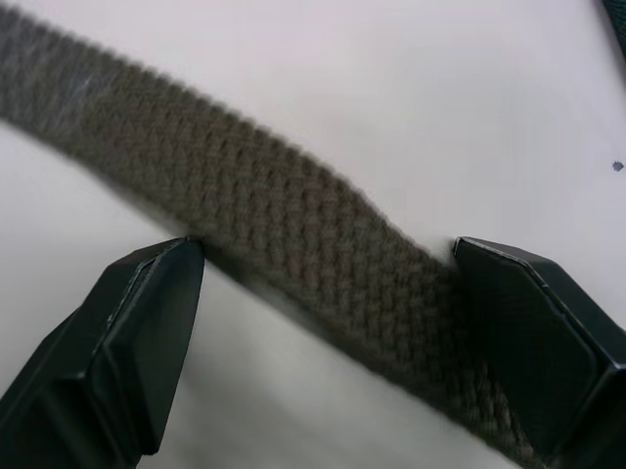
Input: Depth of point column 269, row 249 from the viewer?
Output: 0.085 meters
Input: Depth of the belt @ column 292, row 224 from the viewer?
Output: 0.087 meters
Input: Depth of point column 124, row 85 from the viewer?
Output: 0.097 meters
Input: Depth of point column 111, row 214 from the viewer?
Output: 0.097 meters
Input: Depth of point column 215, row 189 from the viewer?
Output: 0.089 meters
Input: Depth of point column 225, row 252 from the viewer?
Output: 0.086 meters
